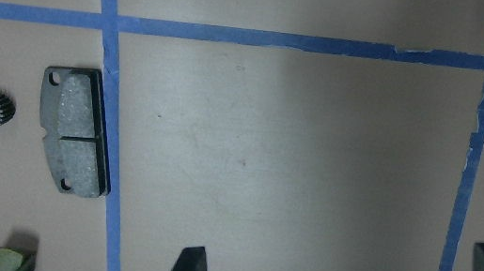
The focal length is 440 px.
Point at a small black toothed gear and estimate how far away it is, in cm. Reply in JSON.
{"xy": [7, 106], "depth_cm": 28.2}
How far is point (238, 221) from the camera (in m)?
0.309
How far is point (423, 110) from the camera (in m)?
0.283
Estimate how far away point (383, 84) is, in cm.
27.8
